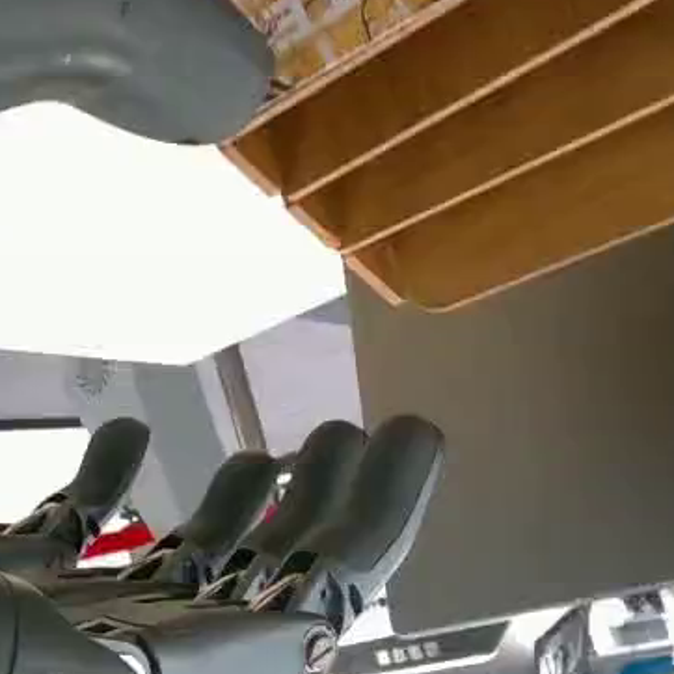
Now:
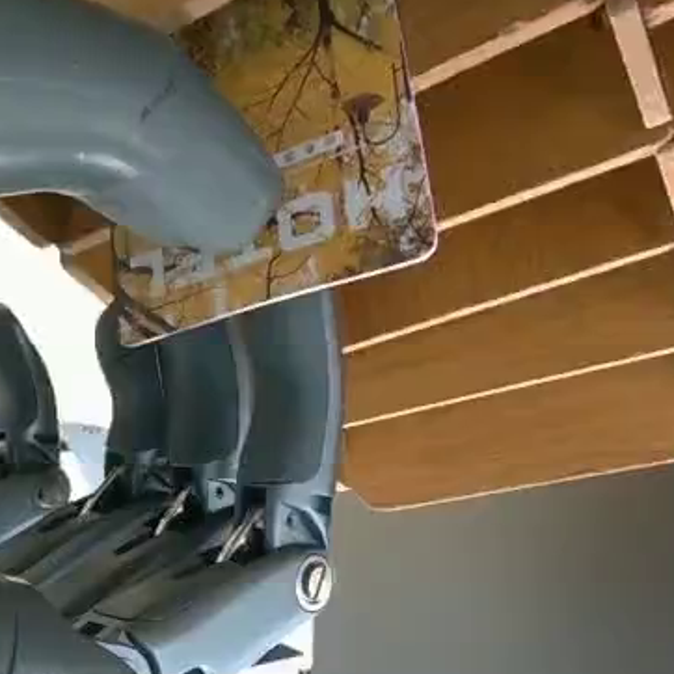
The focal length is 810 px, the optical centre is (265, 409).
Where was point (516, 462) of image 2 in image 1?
[558, 238]
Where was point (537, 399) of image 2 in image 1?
[570, 178]
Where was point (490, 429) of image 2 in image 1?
[529, 214]
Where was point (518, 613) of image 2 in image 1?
[560, 423]
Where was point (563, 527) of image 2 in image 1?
[592, 339]
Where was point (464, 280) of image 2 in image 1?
[502, 44]
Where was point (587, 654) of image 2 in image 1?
[631, 445]
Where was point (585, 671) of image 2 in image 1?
[631, 460]
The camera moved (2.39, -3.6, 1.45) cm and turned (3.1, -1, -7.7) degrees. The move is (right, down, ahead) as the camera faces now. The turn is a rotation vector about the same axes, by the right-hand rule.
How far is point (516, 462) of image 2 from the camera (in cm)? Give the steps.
In image 1: (558, 238)
Lens distortion: small
With the camera's turn undone = (558, 238) rotated by (-3.1, 1, 7.7) degrees = (589, 324)
Shift in y = 324 - 462 = -138 px
Pixels from centre = 324 - 409 = -85 px
Depth = (focal length * move down - pixels from centre * move ahead) / shift = (810 * (-3.6) - (-85) * 1.45) / (-138) = (-2916 - (-123.25)) / (-138) = -2792.75 / (-138) = 20.2 cm
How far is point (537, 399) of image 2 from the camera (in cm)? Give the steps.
In image 1: (570, 178)
Lens distortion: small
With the camera's turn undone = (570, 178) rotated by (-3.1, 1, 7.7) degrees = (608, 267)
Shift in y = 267 - 399 = -132 px
Pixels from centre = 267 - 409 = -142 px
Depth = (focal length * move down - pixels from centre * move ahead) / shift = (810 * (-3.6) - (-142) * 1.45) / (-132) = (-2916 - (-205.9)) / (-132) = -2710.1 / (-132) = 20.5 cm
